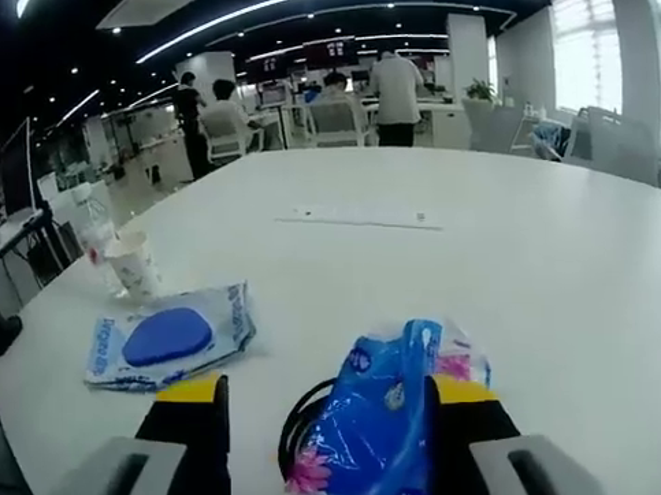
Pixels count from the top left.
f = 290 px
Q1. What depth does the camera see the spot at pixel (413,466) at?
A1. approx. 11 cm

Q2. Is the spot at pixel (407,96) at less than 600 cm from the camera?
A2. yep

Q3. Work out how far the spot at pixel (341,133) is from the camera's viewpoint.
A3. approx. 243 cm

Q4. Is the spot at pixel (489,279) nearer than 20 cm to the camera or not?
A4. nope

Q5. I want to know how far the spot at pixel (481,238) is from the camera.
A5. approx. 39 cm

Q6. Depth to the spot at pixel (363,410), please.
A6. approx. 16 cm

